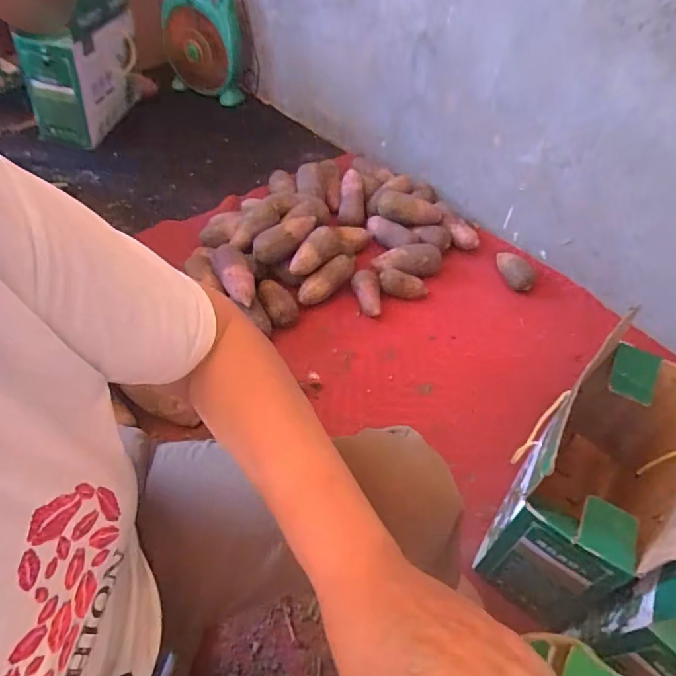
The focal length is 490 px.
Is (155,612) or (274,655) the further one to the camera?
(274,655)

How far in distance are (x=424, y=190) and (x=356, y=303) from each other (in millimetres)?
409

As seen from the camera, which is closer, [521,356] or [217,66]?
[521,356]

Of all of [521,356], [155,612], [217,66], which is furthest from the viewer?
[217,66]

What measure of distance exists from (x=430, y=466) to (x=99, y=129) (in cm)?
118.1

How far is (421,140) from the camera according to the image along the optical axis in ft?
4.393

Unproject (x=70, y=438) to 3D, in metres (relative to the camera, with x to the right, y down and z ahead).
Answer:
(-0.150, 0.056, 0.272)

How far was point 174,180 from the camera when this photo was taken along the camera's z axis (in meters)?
1.386

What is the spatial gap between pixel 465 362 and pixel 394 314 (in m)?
0.189

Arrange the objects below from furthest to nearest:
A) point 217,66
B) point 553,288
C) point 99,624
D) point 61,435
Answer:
point 217,66 > point 553,288 > point 99,624 > point 61,435

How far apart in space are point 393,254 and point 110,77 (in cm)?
77.0

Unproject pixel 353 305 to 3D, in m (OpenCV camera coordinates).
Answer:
(0.035, -0.072, 1.098)

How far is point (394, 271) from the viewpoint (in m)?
1.119

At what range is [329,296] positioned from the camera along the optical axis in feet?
3.602

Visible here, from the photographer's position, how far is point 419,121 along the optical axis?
1285 millimetres

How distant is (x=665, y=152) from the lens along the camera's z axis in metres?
0.919

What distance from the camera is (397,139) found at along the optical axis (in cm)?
137.7

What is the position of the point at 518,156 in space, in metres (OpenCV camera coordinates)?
(0.411, -0.414, 1.112)

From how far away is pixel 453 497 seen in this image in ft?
1.358

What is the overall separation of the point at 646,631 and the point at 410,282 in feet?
2.465

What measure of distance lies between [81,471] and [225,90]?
59.72 inches

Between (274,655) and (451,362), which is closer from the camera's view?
(274,655)

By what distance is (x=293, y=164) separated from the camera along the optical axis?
1.437 m
